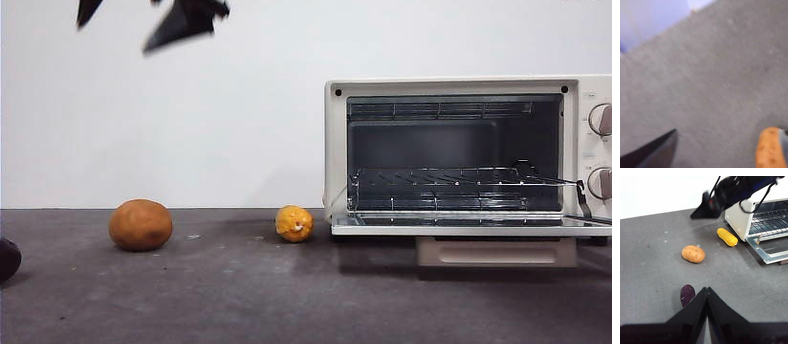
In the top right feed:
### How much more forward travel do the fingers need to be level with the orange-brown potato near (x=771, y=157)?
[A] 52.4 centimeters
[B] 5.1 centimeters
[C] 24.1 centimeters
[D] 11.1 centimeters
D

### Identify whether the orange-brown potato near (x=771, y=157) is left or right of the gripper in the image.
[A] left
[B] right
B

